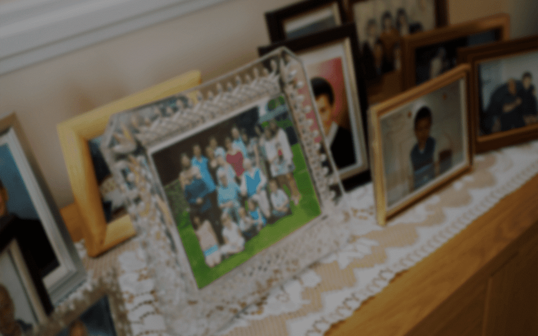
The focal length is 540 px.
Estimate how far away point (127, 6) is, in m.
0.61
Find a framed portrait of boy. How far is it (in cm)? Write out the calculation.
Position in the image: (337, 96)
Edge pixels: (320, 33), (360, 183)
Size in the image = √((360 - 320)² + (183 - 33)²) = 155 px
Physical size ≈ 18.2 cm
Distance from the camera = focal length × physical size / size in the image = 540 × 18.2 / 155 = 63.4 cm
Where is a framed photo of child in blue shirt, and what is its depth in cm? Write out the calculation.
Position in the image: (420, 142)
Edge pixels: (378, 221), (463, 64)
Size in the image = √((463 - 378)² + (221 - 64)²) = 179 px
Physical size ≈ 20.5 cm
Distance from the camera = focal length × physical size / size in the image = 540 × 20.5 / 179 = 61.8 cm
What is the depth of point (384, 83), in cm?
79.2
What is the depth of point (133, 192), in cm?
48.4
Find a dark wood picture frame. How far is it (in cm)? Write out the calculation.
Position in the image: (359, 82)
Edge pixels: (319, 33), (370, 179)
Size in the image = √((370 - 319)² + (179 - 33)²) = 155 px
Physical size ≈ 17.7 cm
Distance from the camera = focal length × physical size / size in the image = 540 × 17.7 / 155 = 61.7 cm
